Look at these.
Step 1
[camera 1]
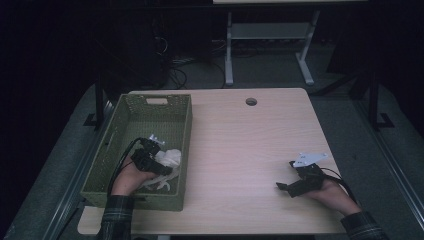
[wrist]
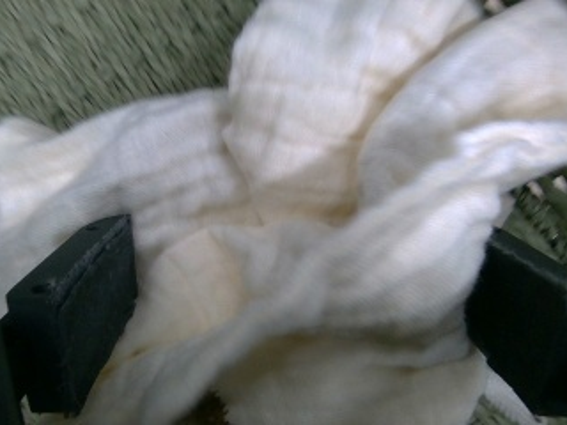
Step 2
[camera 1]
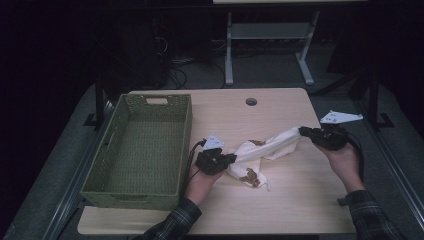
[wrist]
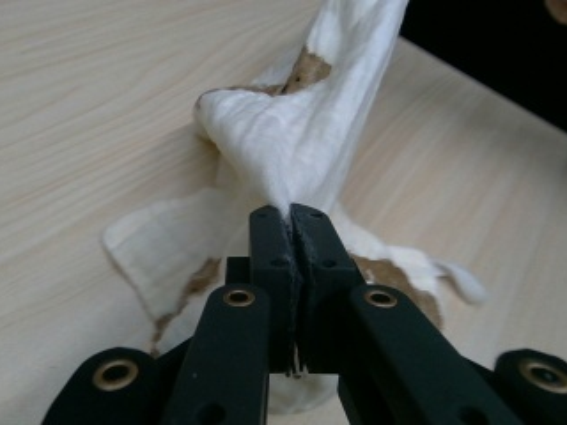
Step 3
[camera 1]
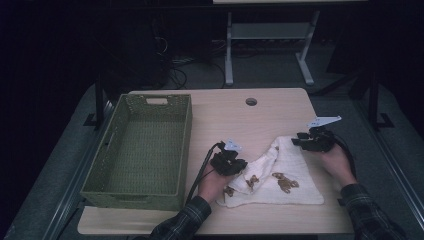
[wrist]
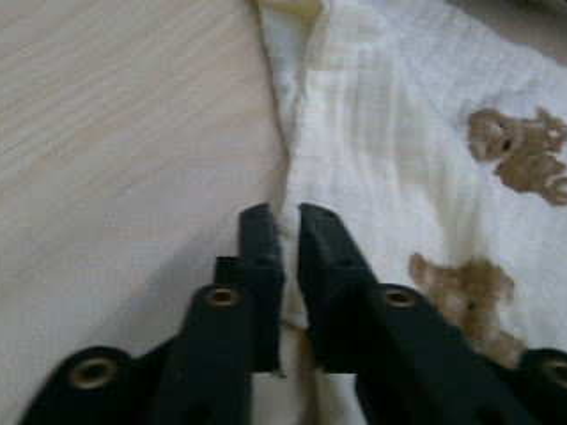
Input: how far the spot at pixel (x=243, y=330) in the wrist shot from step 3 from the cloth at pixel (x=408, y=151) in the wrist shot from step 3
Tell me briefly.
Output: About 11.3 cm.
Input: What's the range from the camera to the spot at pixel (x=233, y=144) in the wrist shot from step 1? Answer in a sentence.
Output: I'd say 9.7 cm.
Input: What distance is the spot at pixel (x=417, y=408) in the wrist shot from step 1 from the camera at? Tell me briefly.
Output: Looks like 8.3 cm.
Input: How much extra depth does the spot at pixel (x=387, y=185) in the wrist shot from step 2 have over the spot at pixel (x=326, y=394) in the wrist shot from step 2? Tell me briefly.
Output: 10.0 cm farther.
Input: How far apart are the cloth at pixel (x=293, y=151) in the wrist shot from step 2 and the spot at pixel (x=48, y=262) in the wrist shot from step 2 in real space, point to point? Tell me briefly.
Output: Close to 11.4 cm.
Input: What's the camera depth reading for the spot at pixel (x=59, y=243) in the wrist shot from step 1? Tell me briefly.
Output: Looks like 9.2 cm.
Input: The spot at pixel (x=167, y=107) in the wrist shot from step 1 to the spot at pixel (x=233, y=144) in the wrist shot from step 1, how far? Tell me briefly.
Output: Roughly 2.1 cm.
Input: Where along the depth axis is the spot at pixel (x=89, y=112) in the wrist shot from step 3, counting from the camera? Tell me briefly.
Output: 14.3 cm.
